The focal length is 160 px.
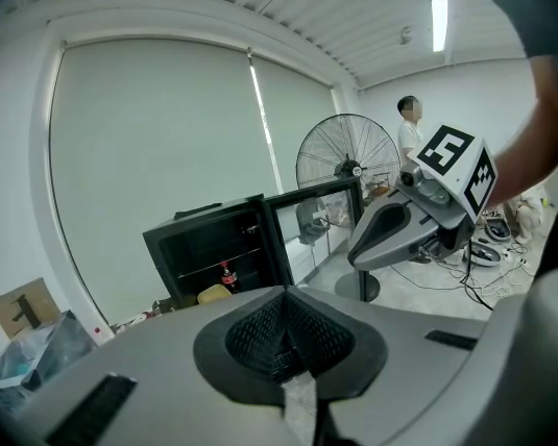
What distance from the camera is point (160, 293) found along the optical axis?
0.927m

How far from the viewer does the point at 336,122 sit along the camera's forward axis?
869mm

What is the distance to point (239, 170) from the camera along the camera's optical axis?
127.5cm

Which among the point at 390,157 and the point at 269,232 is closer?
the point at 269,232

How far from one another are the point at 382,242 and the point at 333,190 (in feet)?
1.291

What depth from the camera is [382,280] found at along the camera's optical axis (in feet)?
4.224

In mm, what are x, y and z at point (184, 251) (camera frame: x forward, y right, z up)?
(580, -379, -120)

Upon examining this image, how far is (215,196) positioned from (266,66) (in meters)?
1.639

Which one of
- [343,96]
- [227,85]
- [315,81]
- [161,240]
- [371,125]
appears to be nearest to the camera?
[161,240]

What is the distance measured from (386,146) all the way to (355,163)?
0.813 feet

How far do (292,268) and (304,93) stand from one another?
2.280m

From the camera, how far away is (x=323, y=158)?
968 mm

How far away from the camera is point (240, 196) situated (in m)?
1.303

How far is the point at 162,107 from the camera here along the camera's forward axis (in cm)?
81.8

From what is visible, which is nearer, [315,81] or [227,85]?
[227,85]

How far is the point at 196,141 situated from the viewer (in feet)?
3.364

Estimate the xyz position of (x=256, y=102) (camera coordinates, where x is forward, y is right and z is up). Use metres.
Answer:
(1.296, -0.236, 1.189)

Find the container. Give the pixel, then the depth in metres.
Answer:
(213, 294), 0.637 metres
